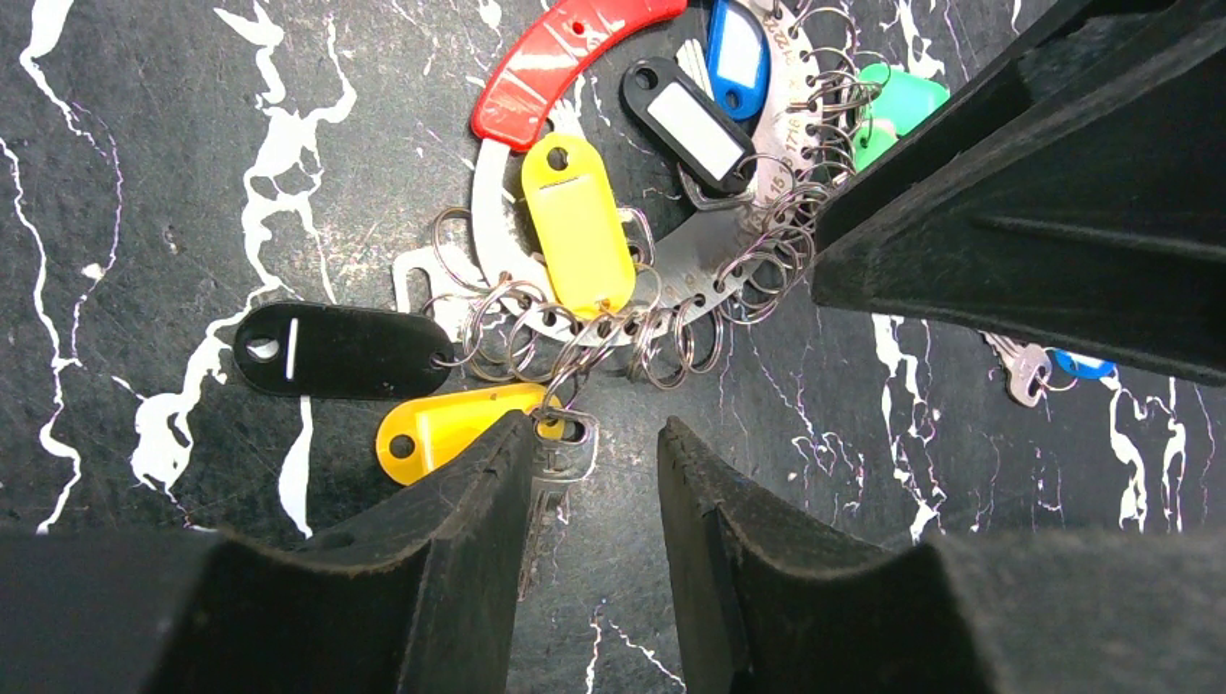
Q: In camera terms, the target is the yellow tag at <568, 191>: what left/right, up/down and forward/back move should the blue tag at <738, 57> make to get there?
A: 0.051 m left, 0.051 m down, 0.033 m back
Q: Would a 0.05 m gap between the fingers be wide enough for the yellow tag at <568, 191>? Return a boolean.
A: true
